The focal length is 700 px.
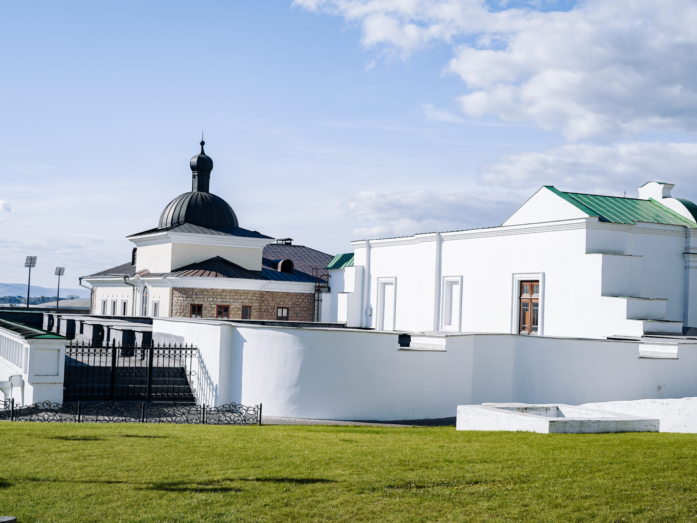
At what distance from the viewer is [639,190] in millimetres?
26679

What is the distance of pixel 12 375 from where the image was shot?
1600 cm

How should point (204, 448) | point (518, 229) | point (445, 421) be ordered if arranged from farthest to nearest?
point (518, 229)
point (445, 421)
point (204, 448)

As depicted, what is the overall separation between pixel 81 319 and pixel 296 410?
14.7 m

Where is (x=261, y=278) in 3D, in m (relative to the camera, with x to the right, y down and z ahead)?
(-4.66, 0.93, 37.62)

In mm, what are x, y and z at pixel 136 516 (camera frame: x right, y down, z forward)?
(-1894, 2279, 6212)

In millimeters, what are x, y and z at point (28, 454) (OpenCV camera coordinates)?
(-4013, 2419, 8705)

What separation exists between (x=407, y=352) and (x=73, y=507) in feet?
38.0

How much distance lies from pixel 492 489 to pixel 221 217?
3453cm

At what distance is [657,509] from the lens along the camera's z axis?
21.4 feet

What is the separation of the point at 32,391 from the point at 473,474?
1084 cm

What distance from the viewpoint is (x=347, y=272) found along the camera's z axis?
31.7m

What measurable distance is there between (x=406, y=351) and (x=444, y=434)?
5.49m

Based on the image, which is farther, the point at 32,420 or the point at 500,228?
the point at 500,228

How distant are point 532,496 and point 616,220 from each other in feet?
56.2

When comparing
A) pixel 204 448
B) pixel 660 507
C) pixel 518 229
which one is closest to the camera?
pixel 660 507

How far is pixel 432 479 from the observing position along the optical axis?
7.62m

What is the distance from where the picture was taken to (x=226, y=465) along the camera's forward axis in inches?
329

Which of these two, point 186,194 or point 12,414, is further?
point 186,194

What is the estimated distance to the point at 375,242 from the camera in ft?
98.6

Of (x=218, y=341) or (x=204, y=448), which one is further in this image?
(x=218, y=341)

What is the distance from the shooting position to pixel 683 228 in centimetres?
2310

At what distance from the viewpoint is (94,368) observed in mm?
17919
